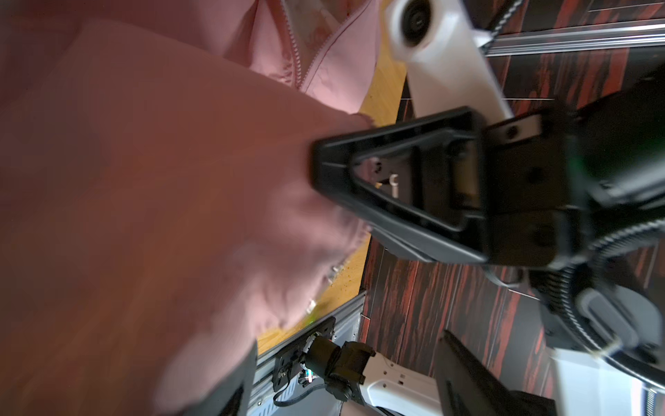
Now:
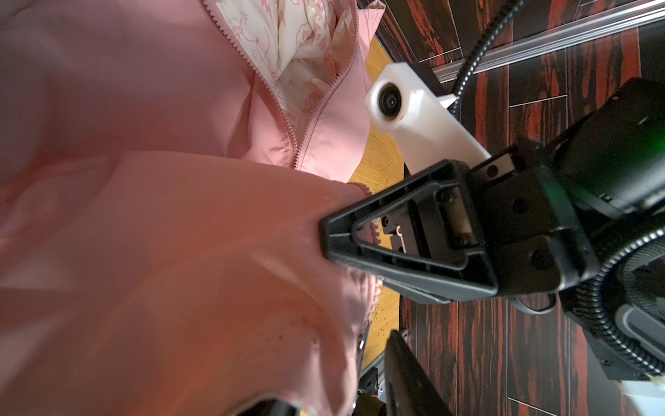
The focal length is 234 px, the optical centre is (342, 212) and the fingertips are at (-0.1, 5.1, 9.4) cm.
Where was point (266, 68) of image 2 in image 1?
out of view
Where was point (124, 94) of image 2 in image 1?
out of view
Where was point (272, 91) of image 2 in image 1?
[283, 5]
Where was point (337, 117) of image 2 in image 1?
[343, 58]
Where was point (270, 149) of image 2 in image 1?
[270, 75]
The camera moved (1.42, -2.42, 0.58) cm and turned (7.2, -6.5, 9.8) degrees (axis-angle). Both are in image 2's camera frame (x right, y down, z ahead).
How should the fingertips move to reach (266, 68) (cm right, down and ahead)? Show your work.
In image 1: out of view, so can't triangulate
Depth by eye ≈ 24.5 cm
Right of the camera ≈ -8.0 cm
Down from the camera ≈ -14.1 cm
From the fingertips = (right, down, depth) − fingertips = (-8.0, -14.1, 24.5) − (-0.1, 5.1, 9.4) = (-7.9, -19.2, 15.1) cm
Between the fingers? no
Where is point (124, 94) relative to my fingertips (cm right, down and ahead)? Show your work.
In image 1: out of view, so can't triangulate
Depth by eye ≈ 17.0 cm
Right of the camera ≈ -16.0 cm
Down from the camera ≈ -8.0 cm
From the fingertips = (right, down, depth) − fingertips = (-16.0, -8.0, 17.0) − (-0.1, 5.1, 9.4) = (-15.9, -13.1, 7.6) cm
Between the fingers? no
